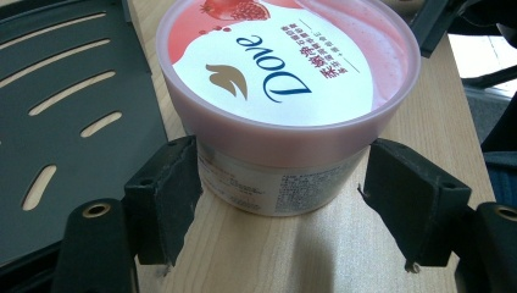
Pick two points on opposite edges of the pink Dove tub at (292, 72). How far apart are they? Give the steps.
Actual size: about 6.5 cm
Opposite edges: (176, 108), (396, 108)
Size in pixels = 396 - 176 = 220 px
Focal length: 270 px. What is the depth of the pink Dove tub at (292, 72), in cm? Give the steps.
Depth = focal length * actual size / size in pixels = 270 * 6.5 / 220 = 8.0 cm
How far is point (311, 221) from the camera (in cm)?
13.0
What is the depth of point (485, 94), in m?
1.029
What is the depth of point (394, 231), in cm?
8.1
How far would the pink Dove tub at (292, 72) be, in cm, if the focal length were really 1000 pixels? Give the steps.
Depth = focal length * actual size / size in pixels = 1000 * 6.5 / 220 = 29.5 cm
